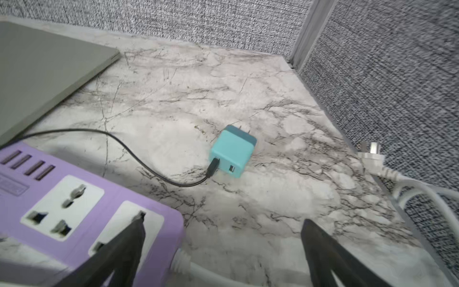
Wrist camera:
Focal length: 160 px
How far forward along the gripper's pointing direction does the boxy teal charger @ [232, 151] sit relative to the gripper's fingertips?
=> About 8.9 cm.
Tell me the sideways offset of the boxy teal charger @ [232, 151] relative to the end effector.
=> Right 0.7 cm.
